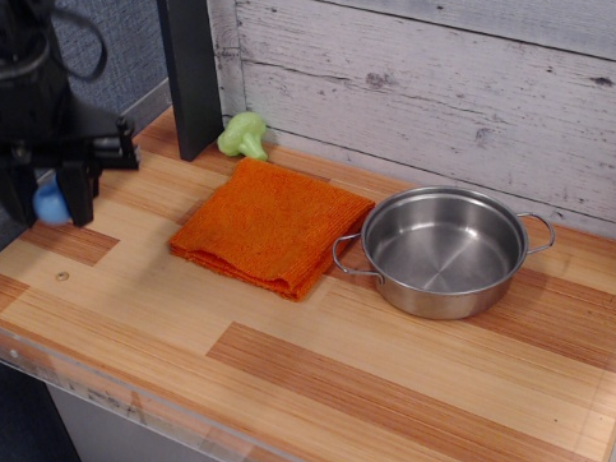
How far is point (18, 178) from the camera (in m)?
0.417
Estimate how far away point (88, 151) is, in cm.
39.9
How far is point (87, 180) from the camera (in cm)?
40.1
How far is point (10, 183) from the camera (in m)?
0.401
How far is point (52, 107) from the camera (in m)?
0.381
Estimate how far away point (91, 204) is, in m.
0.418
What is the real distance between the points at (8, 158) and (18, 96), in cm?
4.9
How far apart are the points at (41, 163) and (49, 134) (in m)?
0.029
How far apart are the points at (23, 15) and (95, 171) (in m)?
0.094
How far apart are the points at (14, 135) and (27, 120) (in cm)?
1.3
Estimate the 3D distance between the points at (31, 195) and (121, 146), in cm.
7.4
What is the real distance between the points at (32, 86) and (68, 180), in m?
0.058
